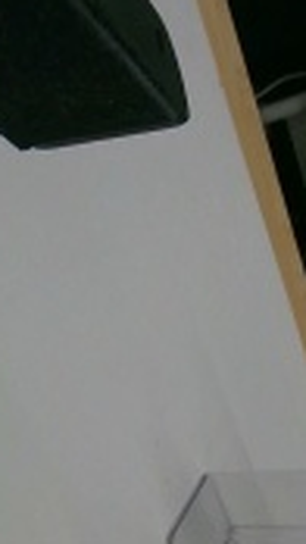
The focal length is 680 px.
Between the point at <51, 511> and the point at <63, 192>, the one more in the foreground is the point at <51, 511>.
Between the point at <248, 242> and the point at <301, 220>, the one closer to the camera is the point at <248, 242>.
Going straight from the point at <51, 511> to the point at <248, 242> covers 26.6 centimetres.
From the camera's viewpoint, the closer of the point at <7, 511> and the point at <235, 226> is the point at <7, 511>.
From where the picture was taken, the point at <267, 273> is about 49.7 centimetres away.
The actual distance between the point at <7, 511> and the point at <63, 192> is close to 14.3 centimetres.
